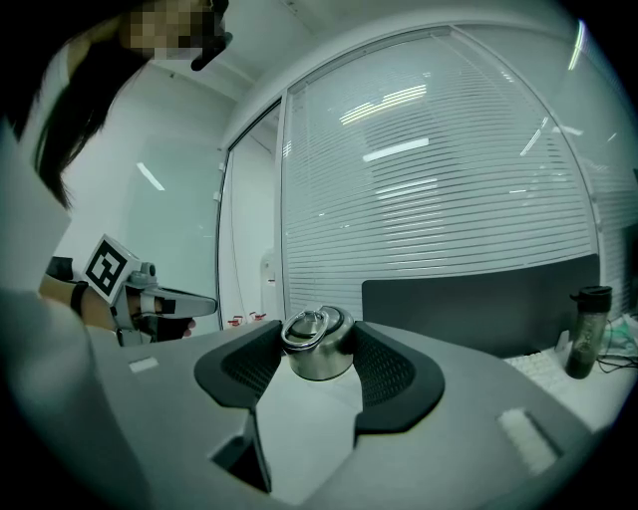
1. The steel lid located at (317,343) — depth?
81 millimetres.
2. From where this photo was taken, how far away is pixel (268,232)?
2028 millimetres.
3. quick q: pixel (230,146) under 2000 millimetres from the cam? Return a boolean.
True
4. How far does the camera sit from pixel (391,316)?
372 millimetres.
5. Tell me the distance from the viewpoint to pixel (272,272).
1775 millimetres.
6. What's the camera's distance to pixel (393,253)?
422 millimetres.
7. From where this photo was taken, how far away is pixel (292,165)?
698 millimetres.
